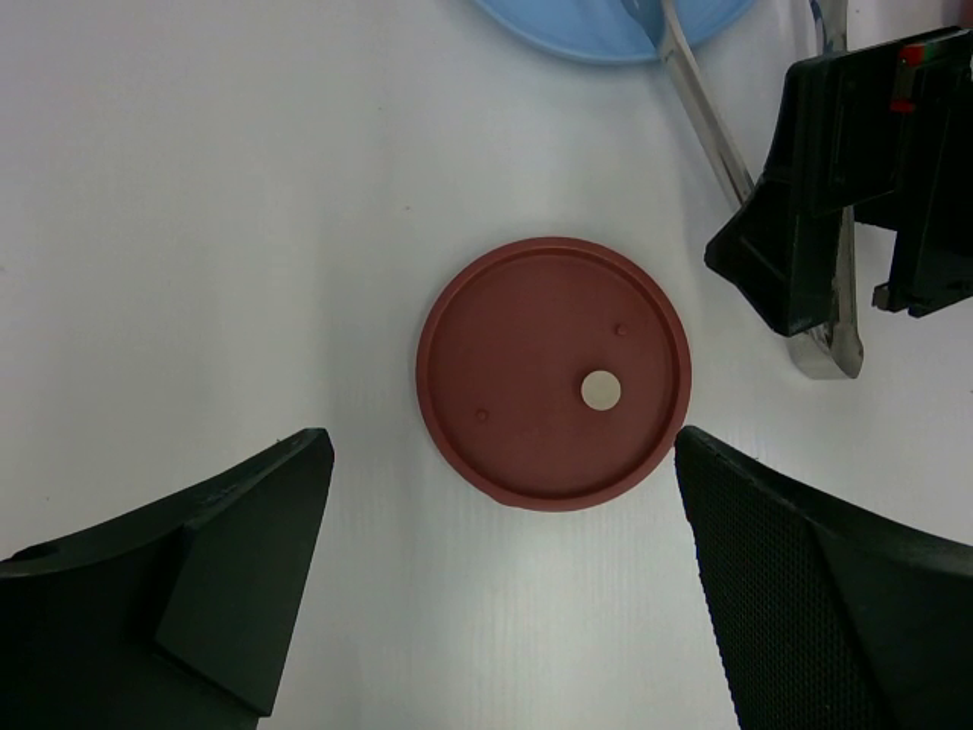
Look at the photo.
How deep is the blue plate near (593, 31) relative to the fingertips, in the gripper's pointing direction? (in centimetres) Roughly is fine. about 28 centimetres
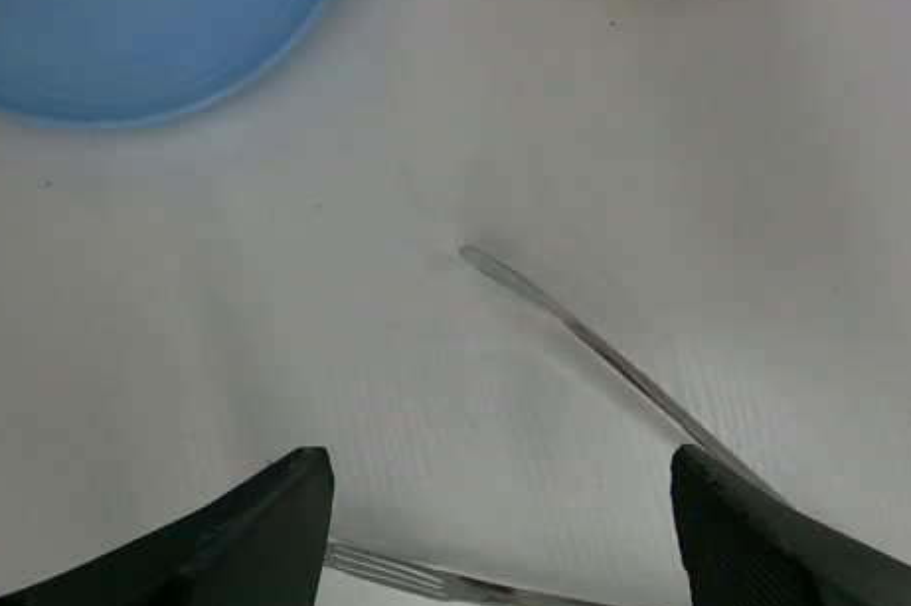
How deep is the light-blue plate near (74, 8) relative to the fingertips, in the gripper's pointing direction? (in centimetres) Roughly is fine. about 21 centimetres
